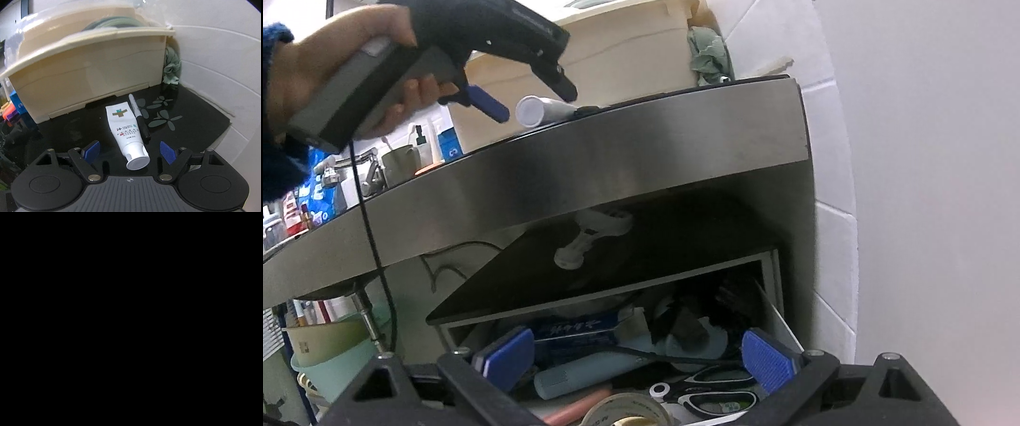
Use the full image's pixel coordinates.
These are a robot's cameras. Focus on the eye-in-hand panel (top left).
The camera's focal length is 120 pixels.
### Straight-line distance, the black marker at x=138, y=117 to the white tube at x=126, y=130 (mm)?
That's roughly 55 millimetres.

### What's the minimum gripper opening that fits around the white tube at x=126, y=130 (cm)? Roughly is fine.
Looks like 4 centimetres.

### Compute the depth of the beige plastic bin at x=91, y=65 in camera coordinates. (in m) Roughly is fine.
I'd estimate 0.22 metres.

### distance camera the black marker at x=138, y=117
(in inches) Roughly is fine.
It's about 9 inches away.

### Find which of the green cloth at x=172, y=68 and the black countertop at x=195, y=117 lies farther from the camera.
That's the green cloth.

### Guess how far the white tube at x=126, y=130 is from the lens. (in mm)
The depth is 175 millimetres.

